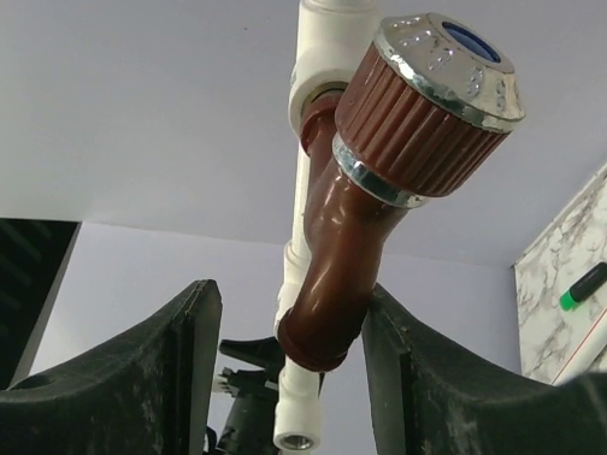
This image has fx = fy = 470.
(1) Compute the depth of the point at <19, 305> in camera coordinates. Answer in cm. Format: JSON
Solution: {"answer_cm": 253.6}
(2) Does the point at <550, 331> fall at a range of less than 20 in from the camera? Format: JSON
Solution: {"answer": false}
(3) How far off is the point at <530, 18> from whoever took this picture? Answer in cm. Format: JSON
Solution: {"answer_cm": 48.7}
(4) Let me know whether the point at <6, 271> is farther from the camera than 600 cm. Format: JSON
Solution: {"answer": false}
